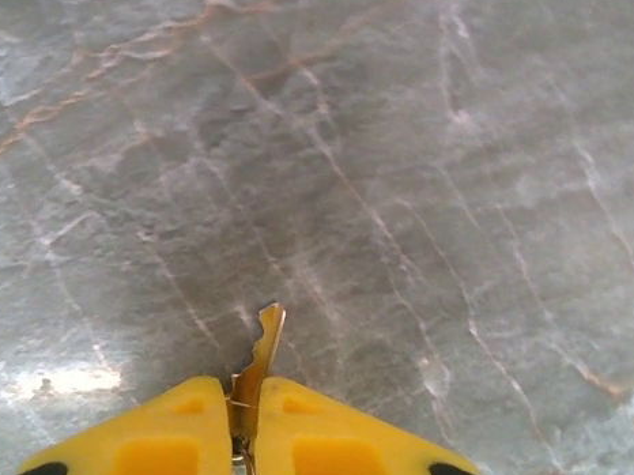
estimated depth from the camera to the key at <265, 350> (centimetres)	9.3
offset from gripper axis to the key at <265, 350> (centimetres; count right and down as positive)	(0.3, -0.9)
